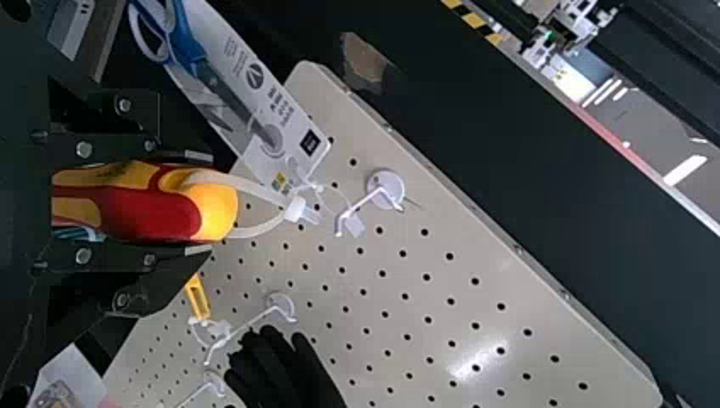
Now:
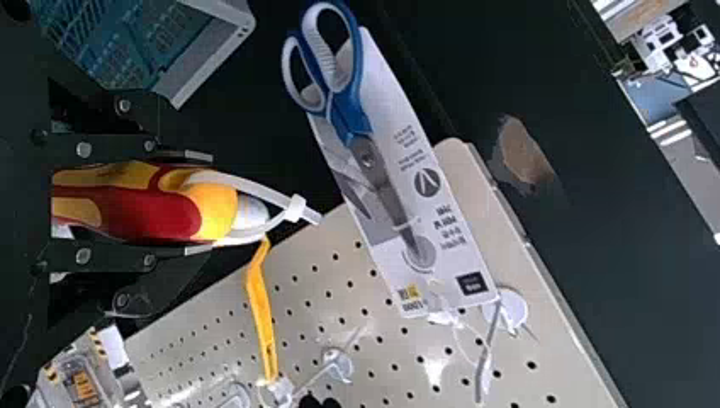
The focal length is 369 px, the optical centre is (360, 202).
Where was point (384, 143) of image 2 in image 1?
[218, 59]
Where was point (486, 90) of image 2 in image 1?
[322, 19]
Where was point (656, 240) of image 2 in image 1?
[483, 88]
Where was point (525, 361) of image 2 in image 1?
[419, 229]
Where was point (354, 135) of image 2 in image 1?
[195, 63]
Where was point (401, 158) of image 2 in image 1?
[233, 67]
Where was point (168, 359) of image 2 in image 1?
[146, 376]
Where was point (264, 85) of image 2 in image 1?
[155, 82]
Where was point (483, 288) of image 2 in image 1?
[317, 141]
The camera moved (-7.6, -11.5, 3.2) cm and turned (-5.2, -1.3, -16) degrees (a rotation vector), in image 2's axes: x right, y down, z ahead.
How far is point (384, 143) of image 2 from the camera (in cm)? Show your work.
Same point in image 1: (218, 59)
Lens distortion: small
Without the rotation = (218, 59) rotated by (5.2, 1.3, 16) degrees = (272, -14)
Parallax in y = -14 − 143 = -157 px
Pixels from centre = -14 − 202 = -216 px
Depth = (focal length × move down − pixels from centre × move ahead) / parallax = (369 × (-11.5) − (-216) × 3.2) / (-157) = (-4243.5 − (-691.2)) / (-157) = -3552.3 / (-157) = 22.6 cm
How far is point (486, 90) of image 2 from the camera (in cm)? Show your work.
Same point in image 1: (322, 19)
Lens distortion: small
Without the rotation = (322, 19) rotated by (5.2, 1.3, 16) degrees = (388, -27)
Parallax in y = -27 − 90 = -117 px
Pixels from centre = -27 − 202 = -229 px
Depth = (focal length × move down − pixels from centre × move ahead) / parallax = (369 × (-11.5) − (-229) × 3.2) / (-117) = (-4243.5 − (-732.8)) / (-117) = -3510.7 / (-117) = 30.0 cm
